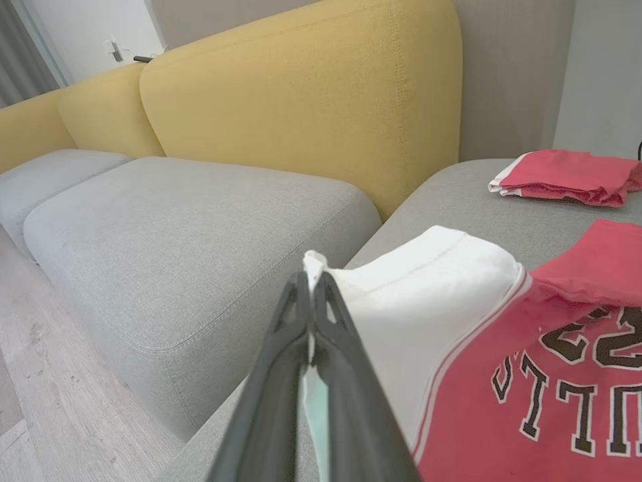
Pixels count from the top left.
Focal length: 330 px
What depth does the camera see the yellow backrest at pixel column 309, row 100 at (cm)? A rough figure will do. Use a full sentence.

Looking through the camera, the yellow backrest at pixel column 309, row 100 is about 74 cm away.

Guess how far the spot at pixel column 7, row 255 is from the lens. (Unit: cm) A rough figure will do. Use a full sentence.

The range from the camera to the spot at pixel column 7, row 255 is 165 cm.

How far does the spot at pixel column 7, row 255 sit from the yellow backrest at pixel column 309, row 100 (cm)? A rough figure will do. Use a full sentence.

The actual distance between the yellow backrest at pixel column 309, row 100 and the spot at pixel column 7, row 255 is close to 195 cm.

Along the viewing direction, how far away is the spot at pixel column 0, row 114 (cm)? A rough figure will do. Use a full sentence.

The camera depth at the spot at pixel column 0, row 114 is 185 cm.

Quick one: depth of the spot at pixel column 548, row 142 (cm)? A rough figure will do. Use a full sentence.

The spot at pixel column 548, row 142 is at a depth of 88 cm.

